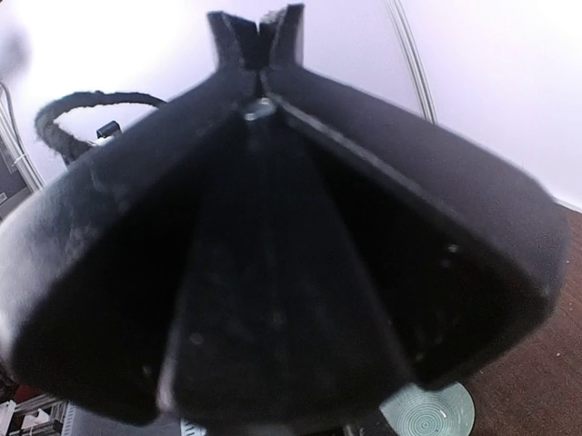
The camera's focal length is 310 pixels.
Question: Depth difference? the surface at (177, 63) vs. the surface at (510, 361). Report lengths in cm.
Answer: 28.7 cm

Question: Depth difference? the surface at (374, 25) vs. the surface at (484, 385). Report lengths in cm.
Answer: 38.6 cm

Question: Depth difference? the surface at (194, 55) vs. the surface at (553, 332). Report lengths in cm.
Answer: 29.9 cm

